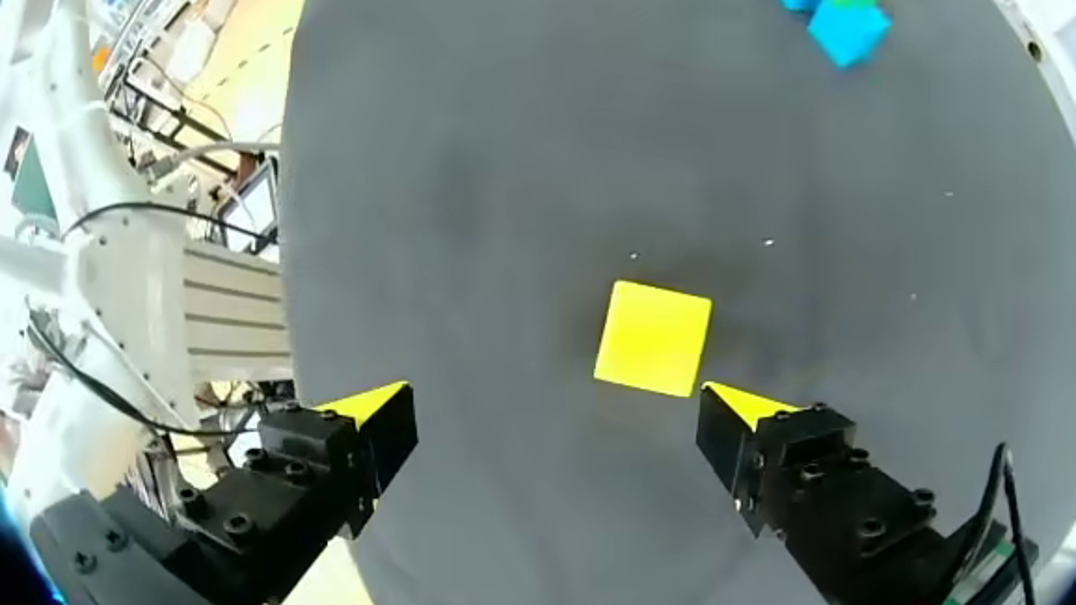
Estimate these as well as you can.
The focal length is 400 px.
Placing cropped thumbnails of the yellow cube seen at 656,328 and the blue cube seen at 849,32 side by side in their original left-to-right order, which would be at the right end, the blue cube seen at 849,32 or the yellow cube seen at 656,328?
1. the yellow cube
2. the blue cube
2
If the blue cube seen at 849,32 were pushed a little toward the left edge of the frame, would it get farther from the centre?
1. no
2. yes
1
